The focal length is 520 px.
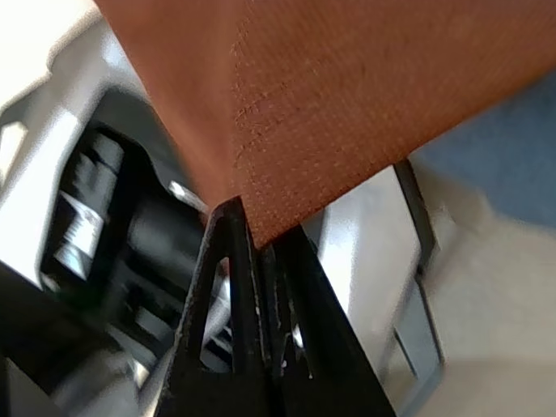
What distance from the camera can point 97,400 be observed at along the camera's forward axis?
0.33 metres

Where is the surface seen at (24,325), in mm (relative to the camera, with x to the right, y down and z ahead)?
(-161, 75, 311)

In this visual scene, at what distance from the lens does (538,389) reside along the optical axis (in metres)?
0.72

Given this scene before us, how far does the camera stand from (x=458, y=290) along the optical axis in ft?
2.41

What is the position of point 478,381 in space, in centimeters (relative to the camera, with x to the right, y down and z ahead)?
(27.1, 23.8, 74.6)

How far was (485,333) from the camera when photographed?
0.73 meters

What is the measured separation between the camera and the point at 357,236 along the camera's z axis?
20.99 inches

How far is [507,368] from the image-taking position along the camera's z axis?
731mm

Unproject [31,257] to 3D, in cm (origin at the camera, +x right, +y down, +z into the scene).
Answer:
(-32.1, 6.4, 64.1)

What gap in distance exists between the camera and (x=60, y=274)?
0.65 m

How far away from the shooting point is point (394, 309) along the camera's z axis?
0.54m

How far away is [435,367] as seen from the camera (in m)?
0.58
